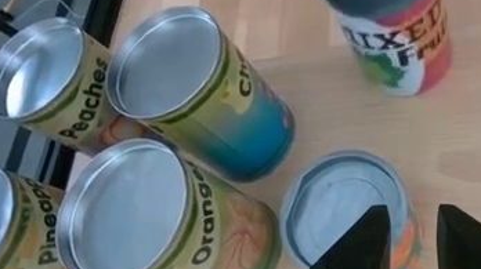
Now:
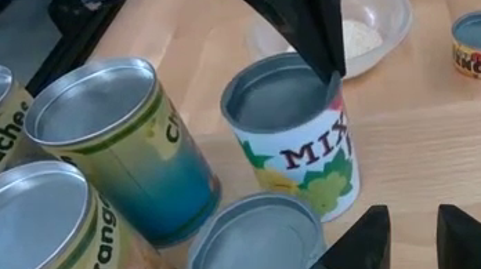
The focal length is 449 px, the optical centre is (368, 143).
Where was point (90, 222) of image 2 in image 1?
[192, 204]
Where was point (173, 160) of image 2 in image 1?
[248, 112]
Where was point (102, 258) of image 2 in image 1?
[207, 229]
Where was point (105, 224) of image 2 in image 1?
[204, 198]
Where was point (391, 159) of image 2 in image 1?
[465, 86]
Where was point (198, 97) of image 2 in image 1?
[254, 2]
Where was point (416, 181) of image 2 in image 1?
out of view
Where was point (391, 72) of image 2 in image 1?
out of view
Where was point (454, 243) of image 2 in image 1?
on the gripper
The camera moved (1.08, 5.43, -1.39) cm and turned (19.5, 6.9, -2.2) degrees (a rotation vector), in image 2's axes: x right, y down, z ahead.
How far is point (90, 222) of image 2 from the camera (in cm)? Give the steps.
Same point in image 1: (192, 204)
Lens distortion: small
Corrected for the turn = (192, 204) rotated by (-19.5, -6.9, 2.2) degrees = (95, 374)
Shift in y = 374 - 222 = 152 px
Pixels from centre = 374 - 143 = 231 px
Depth = (focal length × move down - pixels from centre × move ahead) / shift = (449 × 5.43 - 231 × (-1.39)) / 152 = (2438.07 - (-321.09)) / 152 = 2759.16 / 152 = 18.2 cm
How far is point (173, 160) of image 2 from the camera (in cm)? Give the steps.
Same point in image 1: (248, 112)
Lens distortion: small
Corrected for the turn = (248, 112) rotated by (-19.5, -6.9, 2.2) degrees = (180, 264)
Shift in y = 264 - 160 = 104 px
Pixels from centre = 264 - 143 = 121 px
Depth = (focal length × move down - pixels from centre × move ahead) / shift = (449 × 5.43 - 121 × (-1.39)) / 104 = (2438.07 - (-168.19)) / 104 = 2606.26 / 104 = 25.1 cm
